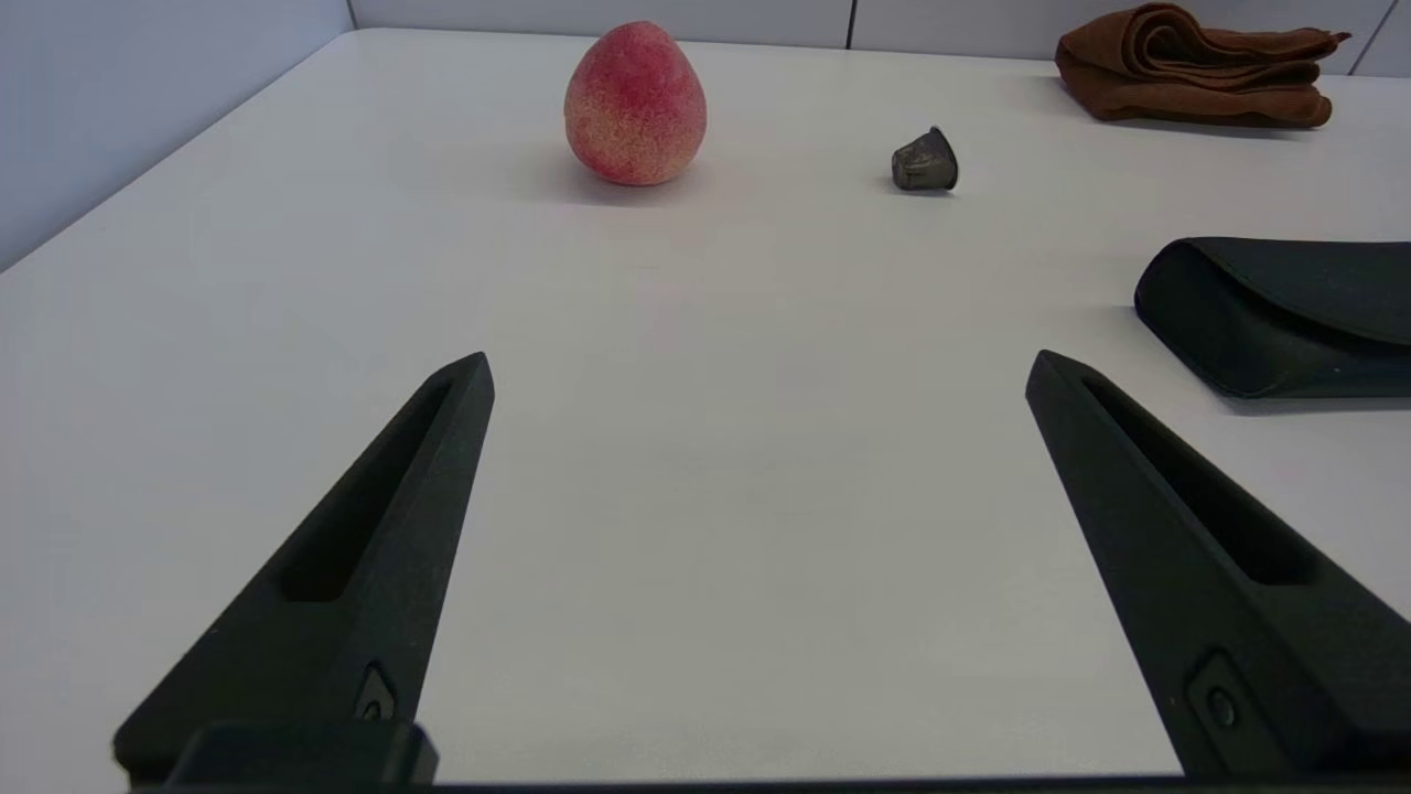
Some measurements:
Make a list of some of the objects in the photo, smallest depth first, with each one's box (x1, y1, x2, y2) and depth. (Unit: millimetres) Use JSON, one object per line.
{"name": "red peach", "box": [564, 21, 707, 185], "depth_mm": 345}
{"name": "brown folded cloth", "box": [1055, 3, 1350, 128], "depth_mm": 469}

